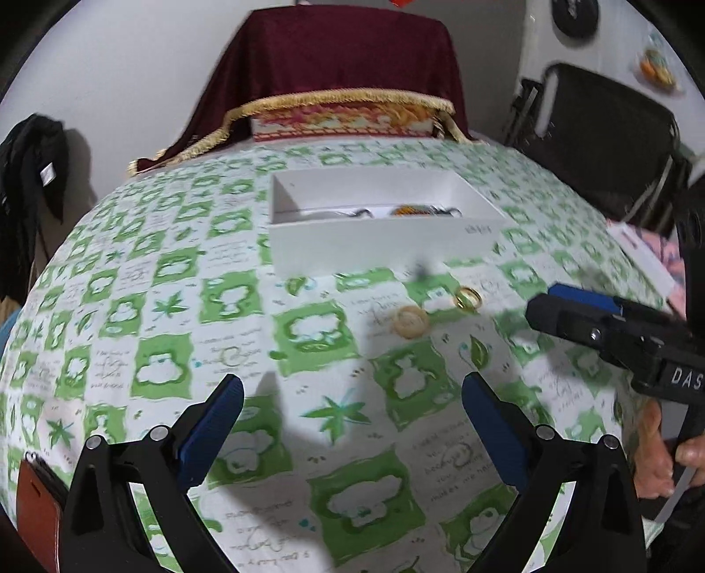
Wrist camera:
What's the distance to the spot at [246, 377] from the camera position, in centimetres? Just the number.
13.2

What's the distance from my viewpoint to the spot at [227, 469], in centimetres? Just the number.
9.7

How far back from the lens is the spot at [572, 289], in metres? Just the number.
0.147

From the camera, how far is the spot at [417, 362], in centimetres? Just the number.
14.8

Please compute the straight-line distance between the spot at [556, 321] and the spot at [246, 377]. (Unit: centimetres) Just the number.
15.9

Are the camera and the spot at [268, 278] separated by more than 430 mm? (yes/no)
no

